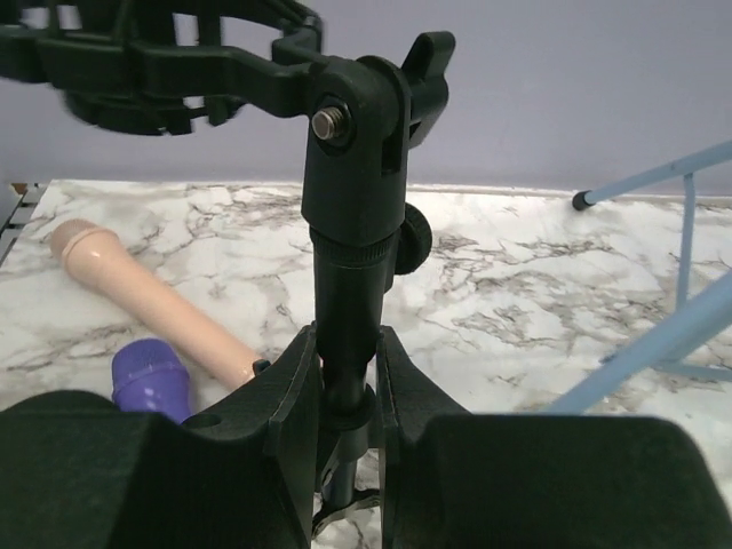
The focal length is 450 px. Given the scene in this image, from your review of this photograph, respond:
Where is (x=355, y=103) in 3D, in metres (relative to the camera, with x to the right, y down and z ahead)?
(-0.003, -0.033, 0.083)

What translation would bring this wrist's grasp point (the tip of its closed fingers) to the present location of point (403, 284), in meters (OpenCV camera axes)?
(0.037, -0.015, 0.263)

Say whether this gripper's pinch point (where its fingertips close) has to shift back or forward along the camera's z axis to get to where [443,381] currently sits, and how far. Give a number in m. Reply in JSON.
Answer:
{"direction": "forward", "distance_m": 0.208}

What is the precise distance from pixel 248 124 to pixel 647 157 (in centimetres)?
42.9

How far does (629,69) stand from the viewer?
407mm

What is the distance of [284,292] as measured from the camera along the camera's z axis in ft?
1.301

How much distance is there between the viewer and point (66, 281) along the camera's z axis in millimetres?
387

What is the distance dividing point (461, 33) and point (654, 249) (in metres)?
0.295

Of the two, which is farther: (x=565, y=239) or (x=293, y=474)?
(x=565, y=239)

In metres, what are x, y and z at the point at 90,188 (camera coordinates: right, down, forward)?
(-0.287, -0.095, 0.456)

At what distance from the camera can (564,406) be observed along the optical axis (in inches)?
9.51

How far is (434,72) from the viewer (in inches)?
3.93

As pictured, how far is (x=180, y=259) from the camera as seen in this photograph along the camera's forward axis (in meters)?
0.410

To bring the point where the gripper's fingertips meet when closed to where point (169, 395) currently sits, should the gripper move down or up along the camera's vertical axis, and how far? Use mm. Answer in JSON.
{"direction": "down", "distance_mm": 57}

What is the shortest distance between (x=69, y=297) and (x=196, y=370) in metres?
0.136

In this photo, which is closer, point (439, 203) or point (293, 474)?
point (293, 474)

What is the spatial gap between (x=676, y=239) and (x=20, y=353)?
62.3 centimetres

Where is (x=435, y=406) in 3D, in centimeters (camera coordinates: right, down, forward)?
(1.2, 2.3, 8.3)

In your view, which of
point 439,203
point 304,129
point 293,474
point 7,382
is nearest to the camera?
point 293,474

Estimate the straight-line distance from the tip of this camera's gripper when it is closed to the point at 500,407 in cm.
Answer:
24.1

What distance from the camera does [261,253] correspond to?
42.2cm

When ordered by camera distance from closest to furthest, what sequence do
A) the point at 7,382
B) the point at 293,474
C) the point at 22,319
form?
the point at 293,474
the point at 7,382
the point at 22,319

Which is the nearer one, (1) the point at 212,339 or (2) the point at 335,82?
(2) the point at 335,82

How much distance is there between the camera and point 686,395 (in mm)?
365

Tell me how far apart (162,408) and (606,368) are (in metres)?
0.266

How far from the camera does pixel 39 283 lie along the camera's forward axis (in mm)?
384

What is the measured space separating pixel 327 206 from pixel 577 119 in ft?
1.435
